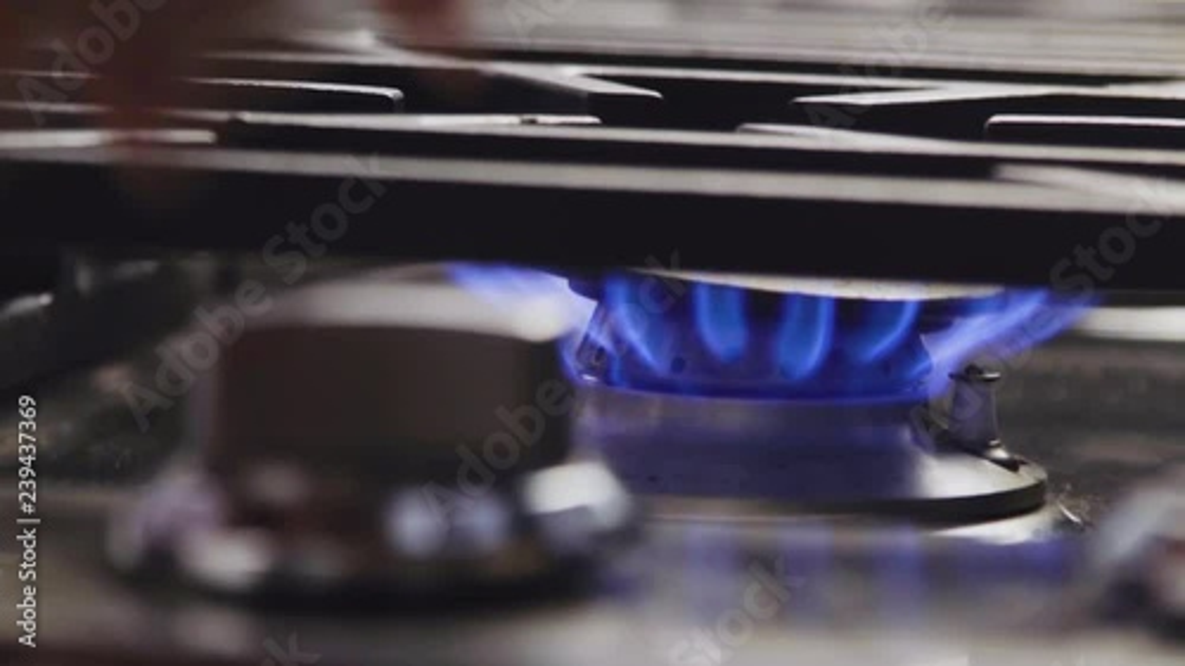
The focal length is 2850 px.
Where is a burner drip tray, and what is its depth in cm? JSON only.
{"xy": [802, 460], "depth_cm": 44.1}
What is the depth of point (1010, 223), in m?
0.35
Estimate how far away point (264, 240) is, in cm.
35.9
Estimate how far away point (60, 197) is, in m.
0.36
